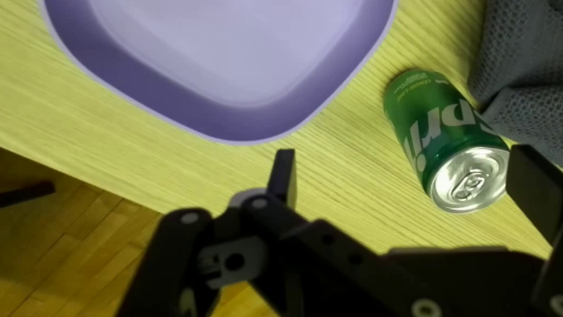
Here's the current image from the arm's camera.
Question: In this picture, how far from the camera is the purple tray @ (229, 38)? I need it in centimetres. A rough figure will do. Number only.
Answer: 28

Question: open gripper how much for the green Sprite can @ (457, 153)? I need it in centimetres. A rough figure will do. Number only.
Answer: 6

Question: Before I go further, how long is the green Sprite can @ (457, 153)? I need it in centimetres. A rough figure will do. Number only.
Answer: 11

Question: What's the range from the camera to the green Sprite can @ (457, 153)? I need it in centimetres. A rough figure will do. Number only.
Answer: 24

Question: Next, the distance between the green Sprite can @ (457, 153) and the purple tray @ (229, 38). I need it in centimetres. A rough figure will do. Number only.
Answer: 17

